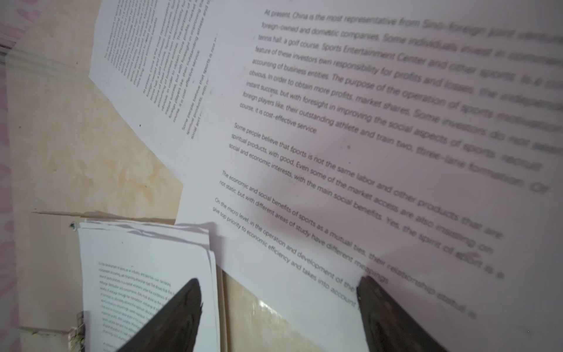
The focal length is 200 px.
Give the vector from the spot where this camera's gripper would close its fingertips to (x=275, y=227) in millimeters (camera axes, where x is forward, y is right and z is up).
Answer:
(22, -1, 22)

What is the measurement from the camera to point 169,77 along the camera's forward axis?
0.508ft

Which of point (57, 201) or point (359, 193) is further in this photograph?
point (57, 201)

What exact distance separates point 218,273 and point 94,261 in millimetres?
192

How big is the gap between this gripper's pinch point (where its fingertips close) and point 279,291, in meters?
0.027

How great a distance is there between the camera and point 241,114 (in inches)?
4.89

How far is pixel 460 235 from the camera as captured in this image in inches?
3.07

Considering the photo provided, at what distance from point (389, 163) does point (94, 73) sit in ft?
0.976

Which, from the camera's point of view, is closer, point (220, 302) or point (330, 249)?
point (330, 249)

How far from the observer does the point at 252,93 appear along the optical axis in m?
0.120

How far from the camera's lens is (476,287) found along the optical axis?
0.251ft

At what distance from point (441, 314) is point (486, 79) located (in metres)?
0.088

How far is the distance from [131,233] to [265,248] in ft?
0.481

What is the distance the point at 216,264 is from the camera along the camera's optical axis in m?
0.139

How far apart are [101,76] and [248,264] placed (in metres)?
0.238

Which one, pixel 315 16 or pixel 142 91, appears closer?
pixel 315 16

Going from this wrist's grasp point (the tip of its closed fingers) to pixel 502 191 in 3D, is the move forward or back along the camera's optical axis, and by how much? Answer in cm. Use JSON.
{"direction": "back", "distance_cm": 2.2}

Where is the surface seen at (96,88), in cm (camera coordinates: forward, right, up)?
(21.3, -19.8, 8.9)

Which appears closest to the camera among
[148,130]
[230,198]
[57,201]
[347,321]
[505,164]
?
[505,164]

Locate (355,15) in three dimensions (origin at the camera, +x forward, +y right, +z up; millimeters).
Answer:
(92, 36, 71)

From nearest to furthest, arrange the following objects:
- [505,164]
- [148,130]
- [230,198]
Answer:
[505,164] → [230,198] → [148,130]

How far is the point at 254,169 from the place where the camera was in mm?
122

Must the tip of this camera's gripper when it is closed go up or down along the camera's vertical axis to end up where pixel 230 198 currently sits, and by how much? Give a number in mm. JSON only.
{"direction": "up", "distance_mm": 37}

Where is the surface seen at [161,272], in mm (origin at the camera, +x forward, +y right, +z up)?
(166, -100, -76)

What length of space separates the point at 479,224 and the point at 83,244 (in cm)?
35.7

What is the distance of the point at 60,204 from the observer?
27.6 cm

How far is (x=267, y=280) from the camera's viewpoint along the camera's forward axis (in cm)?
12.1
